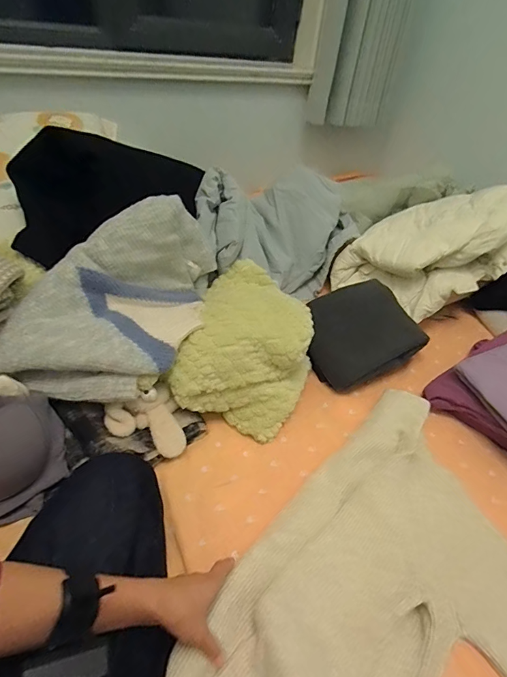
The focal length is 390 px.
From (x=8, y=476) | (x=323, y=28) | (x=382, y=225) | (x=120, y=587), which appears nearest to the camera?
(x=120, y=587)

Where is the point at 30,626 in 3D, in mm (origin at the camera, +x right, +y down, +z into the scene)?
(-191, 246, 335)

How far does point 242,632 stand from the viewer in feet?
1.548

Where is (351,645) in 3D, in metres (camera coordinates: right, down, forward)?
(0.121, 0.377, 0.480)

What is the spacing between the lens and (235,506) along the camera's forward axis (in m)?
0.616

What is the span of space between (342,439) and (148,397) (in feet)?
1.186

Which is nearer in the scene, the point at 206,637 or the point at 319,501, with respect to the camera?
the point at 206,637

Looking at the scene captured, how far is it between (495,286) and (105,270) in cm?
92.0

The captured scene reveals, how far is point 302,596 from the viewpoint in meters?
0.498

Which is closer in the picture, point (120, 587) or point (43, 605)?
point (43, 605)

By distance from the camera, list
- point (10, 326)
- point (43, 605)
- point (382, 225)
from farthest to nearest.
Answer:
point (382, 225) > point (10, 326) > point (43, 605)

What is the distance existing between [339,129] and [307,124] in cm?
11.2

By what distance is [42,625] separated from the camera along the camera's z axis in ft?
1.118

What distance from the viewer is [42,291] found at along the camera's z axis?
2.086 feet

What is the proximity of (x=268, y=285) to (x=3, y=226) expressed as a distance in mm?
559

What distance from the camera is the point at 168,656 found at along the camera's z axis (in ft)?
1.437

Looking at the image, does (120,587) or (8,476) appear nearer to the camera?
(120,587)

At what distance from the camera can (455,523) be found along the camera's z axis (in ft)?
2.000

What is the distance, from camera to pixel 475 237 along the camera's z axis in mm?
854

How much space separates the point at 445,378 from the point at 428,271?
0.274 meters

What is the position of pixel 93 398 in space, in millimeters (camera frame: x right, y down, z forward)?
(-249, 92, 606)

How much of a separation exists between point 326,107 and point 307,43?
0.190 m

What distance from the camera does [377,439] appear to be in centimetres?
67.6
